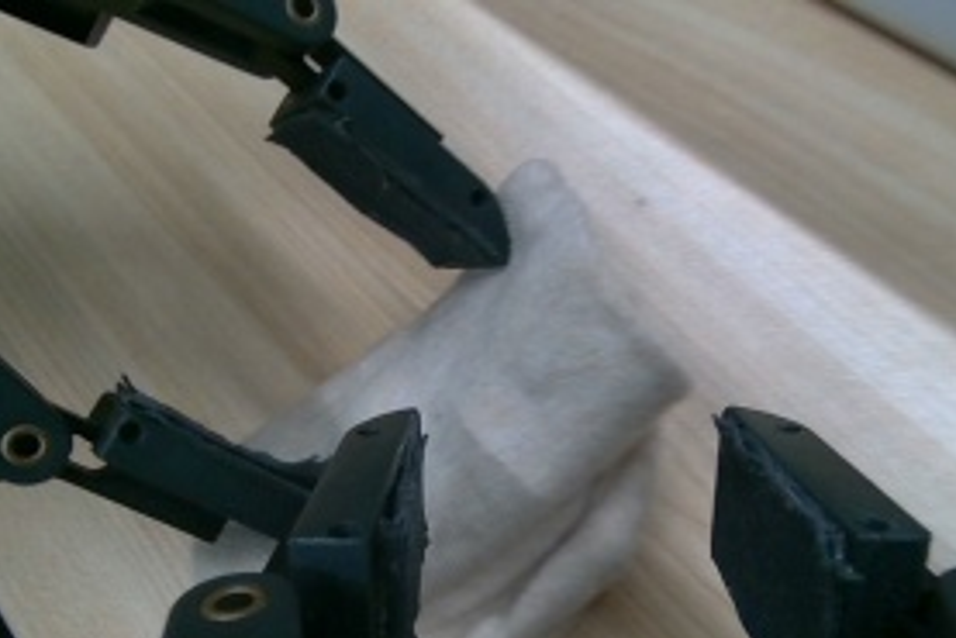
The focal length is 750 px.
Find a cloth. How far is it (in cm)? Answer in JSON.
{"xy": [536, 370], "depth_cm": 9.3}
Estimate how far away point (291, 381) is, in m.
0.16
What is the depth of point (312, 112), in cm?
10.9
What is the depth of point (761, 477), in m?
0.08
